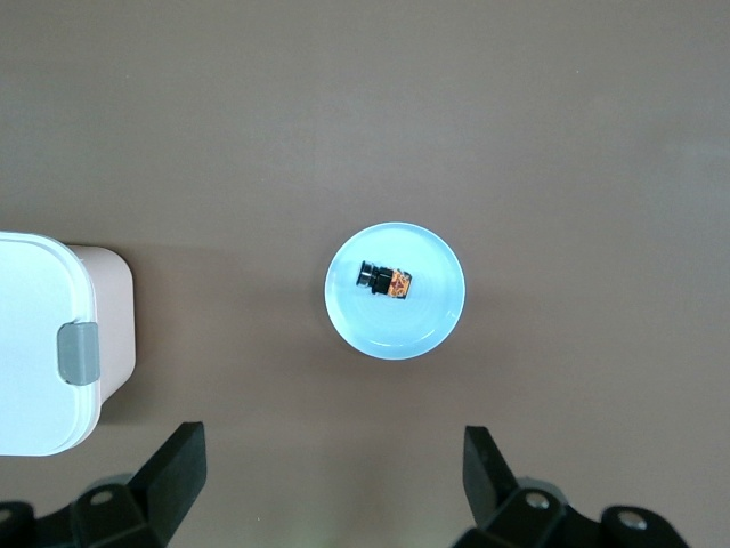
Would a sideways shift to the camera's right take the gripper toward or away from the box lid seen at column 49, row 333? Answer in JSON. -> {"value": "away from"}
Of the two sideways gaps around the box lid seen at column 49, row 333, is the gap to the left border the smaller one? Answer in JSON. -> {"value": "yes"}
